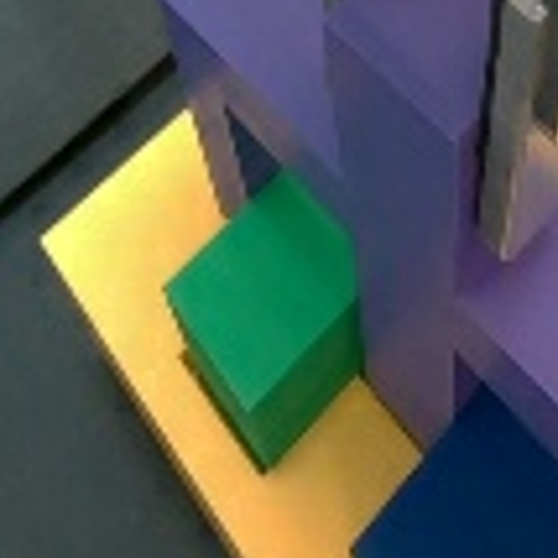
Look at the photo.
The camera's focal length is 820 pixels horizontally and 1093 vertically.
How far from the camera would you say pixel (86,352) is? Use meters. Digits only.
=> 0.313
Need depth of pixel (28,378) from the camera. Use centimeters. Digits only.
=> 31.4
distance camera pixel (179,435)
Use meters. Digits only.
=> 0.229
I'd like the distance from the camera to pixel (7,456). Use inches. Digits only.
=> 11.8
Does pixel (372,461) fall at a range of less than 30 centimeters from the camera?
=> yes
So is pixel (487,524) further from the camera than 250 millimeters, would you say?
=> no
